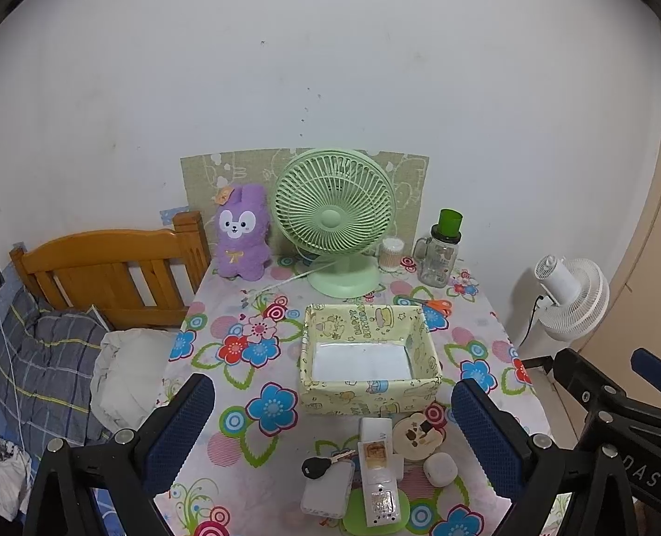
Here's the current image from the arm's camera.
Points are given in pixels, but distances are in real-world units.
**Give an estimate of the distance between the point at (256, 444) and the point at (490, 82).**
89.0 cm

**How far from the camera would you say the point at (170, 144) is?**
57.2 cm

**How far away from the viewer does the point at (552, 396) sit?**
110.5 cm

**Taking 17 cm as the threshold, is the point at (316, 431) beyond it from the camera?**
Yes

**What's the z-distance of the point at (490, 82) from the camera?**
50.5 cm

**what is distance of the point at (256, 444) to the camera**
35.7 cm

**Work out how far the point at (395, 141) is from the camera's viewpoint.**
61.2 cm

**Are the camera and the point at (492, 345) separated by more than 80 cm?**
No

